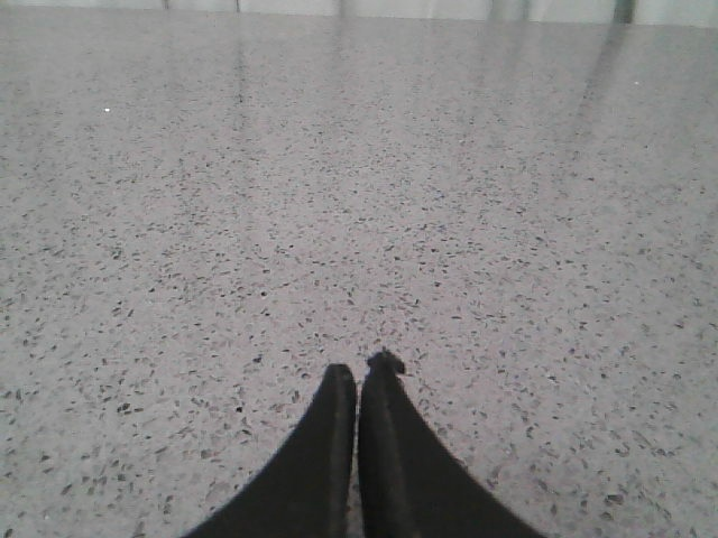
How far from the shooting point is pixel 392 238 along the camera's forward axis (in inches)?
9.40

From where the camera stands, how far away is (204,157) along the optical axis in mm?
298

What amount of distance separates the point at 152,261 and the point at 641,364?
0.181 meters

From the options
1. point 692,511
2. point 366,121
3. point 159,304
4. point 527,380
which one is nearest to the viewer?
point 692,511

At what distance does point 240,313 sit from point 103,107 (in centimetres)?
22.5

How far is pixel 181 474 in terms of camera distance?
0.146m

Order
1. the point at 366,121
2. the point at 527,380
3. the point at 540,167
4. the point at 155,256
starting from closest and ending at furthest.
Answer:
the point at 527,380 < the point at 155,256 < the point at 540,167 < the point at 366,121

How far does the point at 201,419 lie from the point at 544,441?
0.098 m

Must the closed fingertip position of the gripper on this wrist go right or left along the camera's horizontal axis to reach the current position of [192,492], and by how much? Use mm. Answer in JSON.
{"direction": "left", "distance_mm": 42}

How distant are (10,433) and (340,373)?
108 mm

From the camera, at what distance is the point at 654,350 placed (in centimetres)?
18.9

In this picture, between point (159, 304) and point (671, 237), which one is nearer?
point (159, 304)

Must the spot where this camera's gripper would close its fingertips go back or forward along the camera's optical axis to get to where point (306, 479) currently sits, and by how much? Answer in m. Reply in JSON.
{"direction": "back", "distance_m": 0.044}

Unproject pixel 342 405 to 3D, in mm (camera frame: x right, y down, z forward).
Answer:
(-3, 27, 93)

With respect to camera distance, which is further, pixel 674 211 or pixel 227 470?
pixel 674 211

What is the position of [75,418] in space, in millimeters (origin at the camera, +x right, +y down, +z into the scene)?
(-81, 49, 158)

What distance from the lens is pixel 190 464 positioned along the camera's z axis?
0.486ft

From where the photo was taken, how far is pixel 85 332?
18.6 centimetres

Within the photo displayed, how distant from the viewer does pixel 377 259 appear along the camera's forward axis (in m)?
0.225

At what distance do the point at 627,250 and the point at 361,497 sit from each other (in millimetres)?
181

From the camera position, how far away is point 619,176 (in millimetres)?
295

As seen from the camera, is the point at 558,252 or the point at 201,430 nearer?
the point at 201,430

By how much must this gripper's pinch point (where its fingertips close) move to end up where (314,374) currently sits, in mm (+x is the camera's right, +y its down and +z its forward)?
(-14, 7, 58)

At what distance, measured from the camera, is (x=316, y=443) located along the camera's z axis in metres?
0.082

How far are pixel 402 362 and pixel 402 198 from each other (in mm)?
110

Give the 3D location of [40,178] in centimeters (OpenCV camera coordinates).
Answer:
(-15.5, -3.3, 27.2)

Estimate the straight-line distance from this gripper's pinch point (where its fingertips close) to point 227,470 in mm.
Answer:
53
